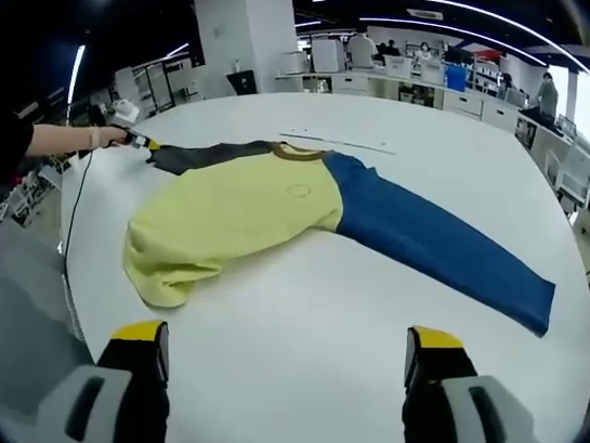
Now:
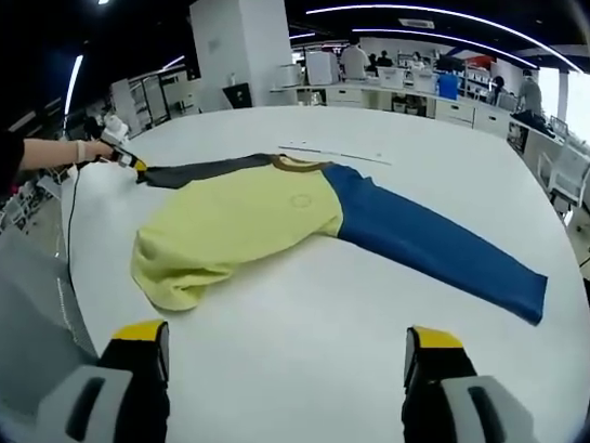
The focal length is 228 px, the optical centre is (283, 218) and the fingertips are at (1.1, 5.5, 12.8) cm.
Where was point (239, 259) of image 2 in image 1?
[232, 253]
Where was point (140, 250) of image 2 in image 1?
[131, 242]
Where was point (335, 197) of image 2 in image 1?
[335, 188]
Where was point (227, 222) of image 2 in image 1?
[223, 213]
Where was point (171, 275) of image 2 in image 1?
[161, 269]
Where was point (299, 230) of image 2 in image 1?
[296, 222]
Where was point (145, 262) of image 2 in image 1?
[136, 255]
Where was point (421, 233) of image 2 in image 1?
[424, 229]
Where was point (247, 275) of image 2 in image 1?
[240, 270]
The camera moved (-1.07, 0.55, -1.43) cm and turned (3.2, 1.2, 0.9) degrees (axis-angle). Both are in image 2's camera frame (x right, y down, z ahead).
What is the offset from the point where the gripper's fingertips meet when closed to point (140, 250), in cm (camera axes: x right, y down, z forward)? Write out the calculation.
Same point in image 1: (131, 242)
Lens distortion: too large to triangulate
Depth ≈ 27.3 cm
Right of the camera ≈ -20.1 cm
Down from the camera ≈ 4.5 cm
From the fingertips = (right, down, depth) − fingertips = (-20.1, 4.5, 27.3) − (1.1, 5.5, 12.8) = (-21.2, -1.0, 14.5) cm
Between the fingers? no
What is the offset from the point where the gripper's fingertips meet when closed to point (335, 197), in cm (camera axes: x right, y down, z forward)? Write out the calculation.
Same point in image 1: (335, 188)
Lens distortion: small
Without the rotation = (335, 188) rotated by (-3.2, -1.2, -0.9) degrees = (329, 200)
Parallax in x = 329 − 335 = -6 px, too small to triangulate
Depth ≈ 33.8 cm
Right of the camera = (x − centre x) × depth / focal length = (335 − 283) × 33.8 / 228 = 7.7 cm
Down from the camera = (y − centre y) × depth / focal length = (197 − 218) × 33.8 / 228 = -3.1 cm
From the fingertips = (right, down, depth) − fingertips = (7.7, -3.1, 33.8) − (1.1, 5.5, 12.8) = (6.6, -8.6, 21.0) cm
Between the fingers? no
